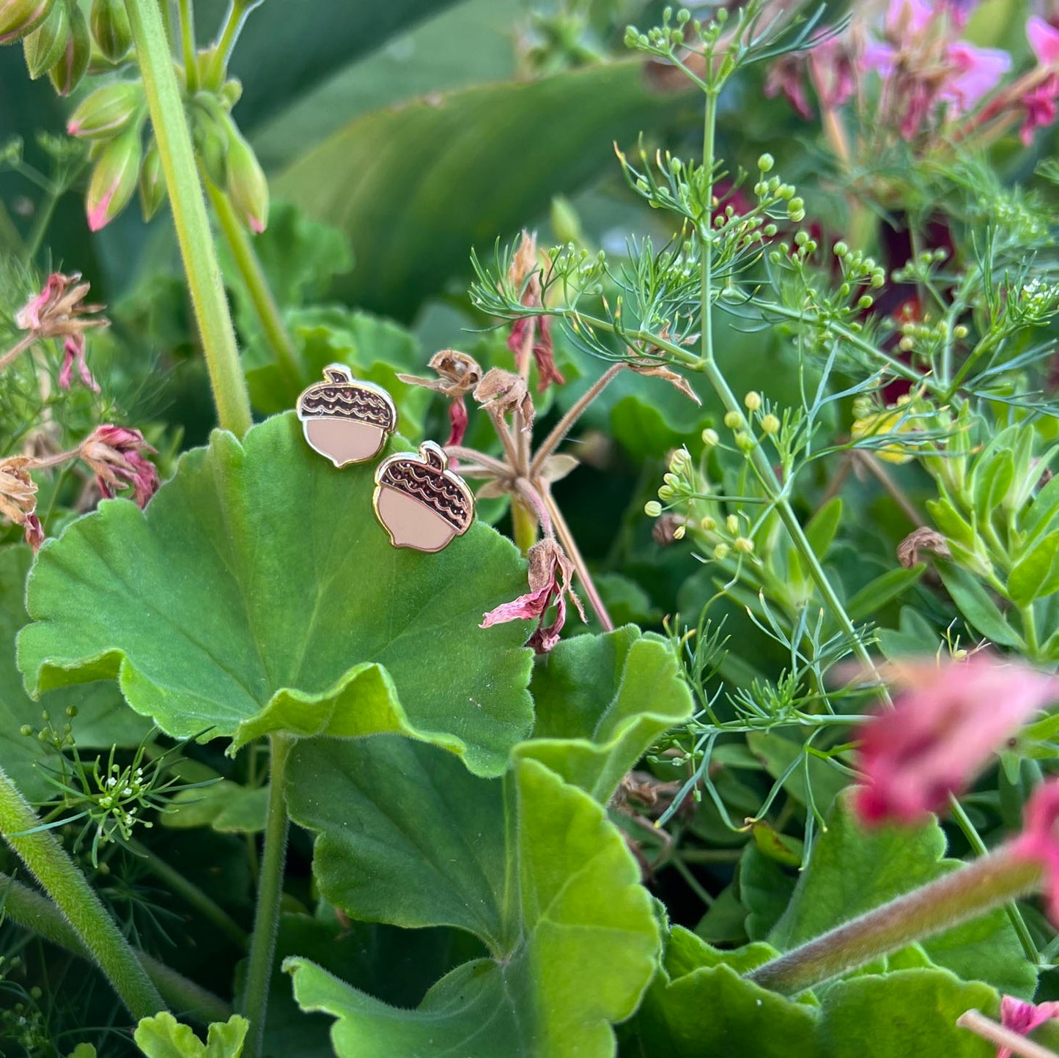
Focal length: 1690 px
In the real scene, the acorn stud earring near 421,499 and the geranium leaf near 282,608 are separated by 28 mm, point to point.
The brown enamel acorn cap near 347,401 has a depth from the camera of 237 mm.
By my estimate, the hairy plant stem near 902,922 is 181 mm from the camera.
The camera sees the dried flower near 64,322 at a depth of 253 mm.
Measured point to point, the hairy plant stem near 902,922 and pixel 776,492 are 65 mm apart.
In camera coordinates, the acorn stud earring near 421,499 has a depth of 230 mm.
From where the picture was taken, the pink flower near 541,596 is about 225 mm away.
Going straight from pixel 79,25 to the dried flower near 64,322 covers 43 mm.
